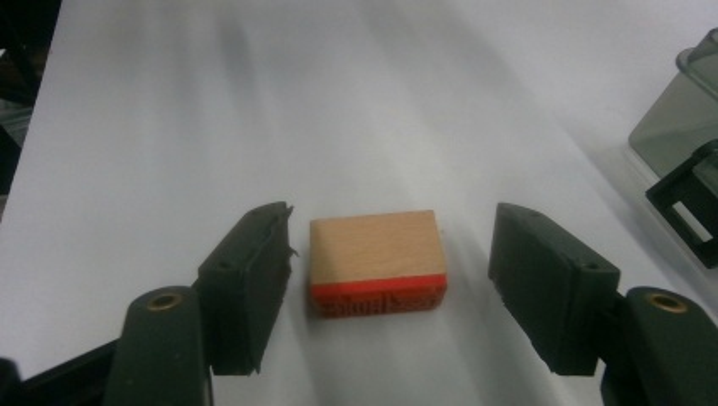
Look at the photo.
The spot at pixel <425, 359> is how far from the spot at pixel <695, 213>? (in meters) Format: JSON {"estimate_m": 0.082}
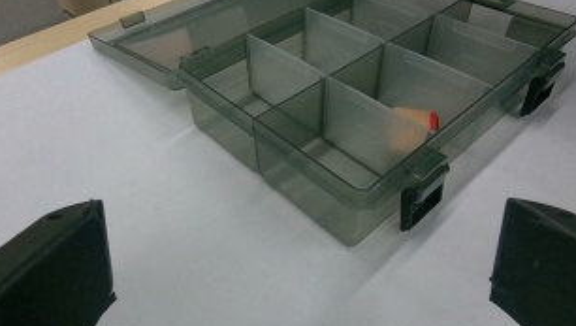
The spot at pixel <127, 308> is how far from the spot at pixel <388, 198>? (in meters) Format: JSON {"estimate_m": 0.118}
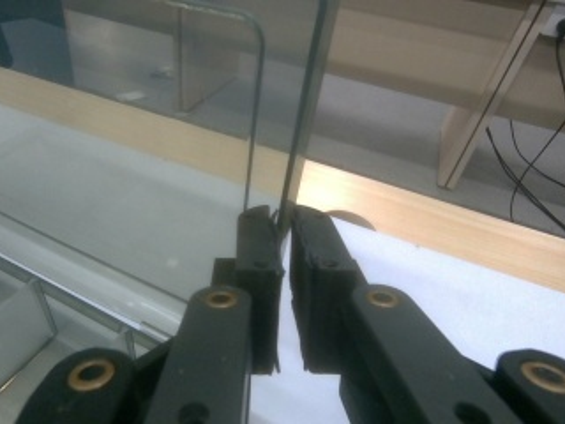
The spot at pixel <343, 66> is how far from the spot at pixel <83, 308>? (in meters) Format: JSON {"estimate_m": 1.500}
